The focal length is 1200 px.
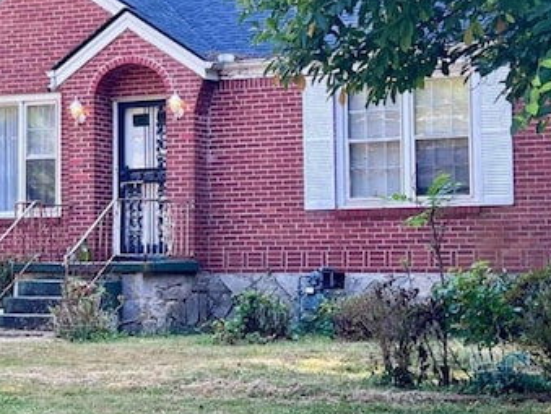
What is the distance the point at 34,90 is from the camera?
16.3 m

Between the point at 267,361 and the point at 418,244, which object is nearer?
the point at 267,361

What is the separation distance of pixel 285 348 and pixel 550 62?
645cm

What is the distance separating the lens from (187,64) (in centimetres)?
1524

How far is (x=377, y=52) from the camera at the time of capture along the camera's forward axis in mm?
7760

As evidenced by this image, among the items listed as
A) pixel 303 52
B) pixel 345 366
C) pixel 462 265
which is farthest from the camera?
pixel 462 265

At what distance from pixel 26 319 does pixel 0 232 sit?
275cm

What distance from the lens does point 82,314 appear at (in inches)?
524

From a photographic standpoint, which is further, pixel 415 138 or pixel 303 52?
pixel 415 138

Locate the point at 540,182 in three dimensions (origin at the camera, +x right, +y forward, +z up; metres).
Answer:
(3.05, 13.91, 0.28)

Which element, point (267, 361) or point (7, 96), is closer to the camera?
point (267, 361)

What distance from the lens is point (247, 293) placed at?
13.5 metres

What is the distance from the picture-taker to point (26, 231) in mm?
16165

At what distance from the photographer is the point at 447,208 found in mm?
14211

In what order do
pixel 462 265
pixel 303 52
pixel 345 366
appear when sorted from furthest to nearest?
pixel 462 265, pixel 345 366, pixel 303 52

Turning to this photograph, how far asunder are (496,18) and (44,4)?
10079 mm

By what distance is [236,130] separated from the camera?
609 inches

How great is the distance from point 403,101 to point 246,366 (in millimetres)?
5219

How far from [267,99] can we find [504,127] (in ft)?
10.1

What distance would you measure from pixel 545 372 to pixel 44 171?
9088 mm

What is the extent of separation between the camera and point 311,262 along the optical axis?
593 inches

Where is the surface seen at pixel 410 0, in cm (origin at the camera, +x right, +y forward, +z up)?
(77, 683, 118)

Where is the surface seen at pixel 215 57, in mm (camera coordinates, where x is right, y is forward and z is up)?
(-772, 15287, 1923)
